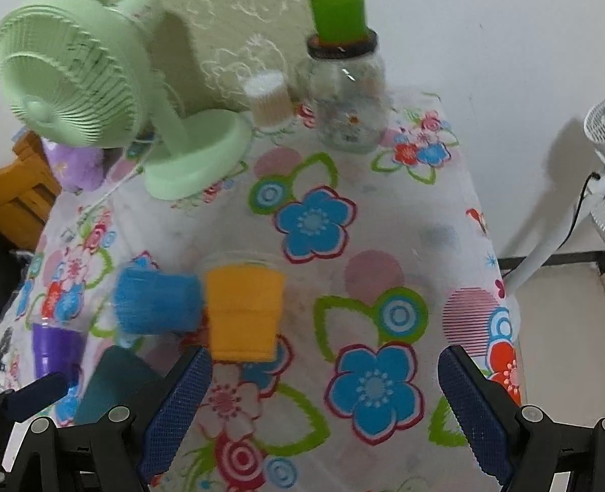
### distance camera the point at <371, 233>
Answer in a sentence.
Seen from the camera, the point at <371, 233> lies at a depth of 11.9 inches.

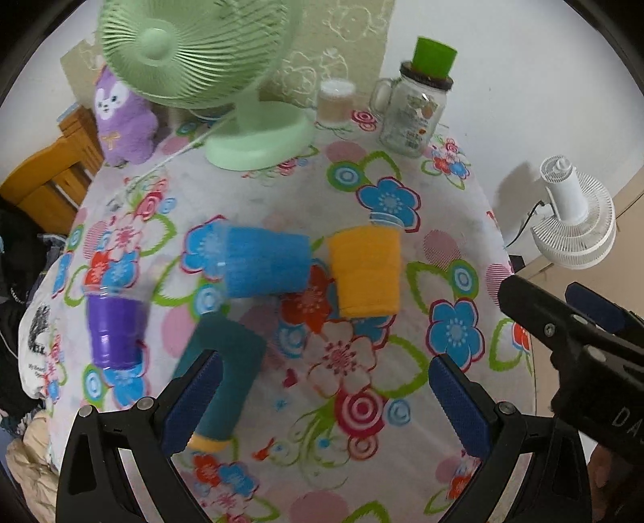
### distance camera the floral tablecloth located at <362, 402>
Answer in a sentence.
Seen from the camera, the floral tablecloth located at <362, 402> lies at a depth of 8.3 inches.

